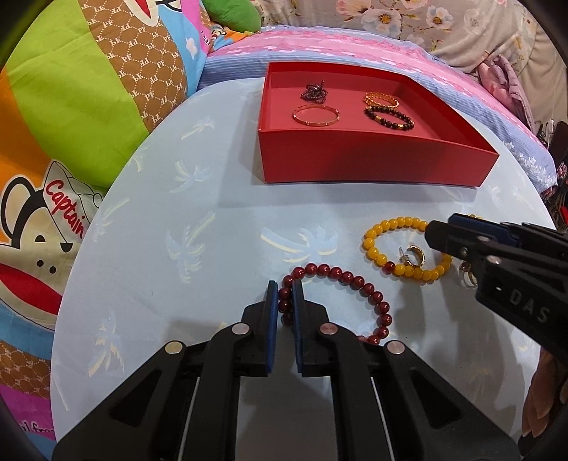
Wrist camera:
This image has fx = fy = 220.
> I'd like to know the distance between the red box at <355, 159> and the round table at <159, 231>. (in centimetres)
16.0 cm
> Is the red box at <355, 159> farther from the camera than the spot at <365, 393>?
yes
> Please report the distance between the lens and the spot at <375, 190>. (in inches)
6.7 in
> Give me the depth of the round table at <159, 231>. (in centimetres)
15.2 cm
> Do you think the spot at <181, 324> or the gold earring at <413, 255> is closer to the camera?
the spot at <181, 324>
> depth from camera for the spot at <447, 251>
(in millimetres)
105 mm
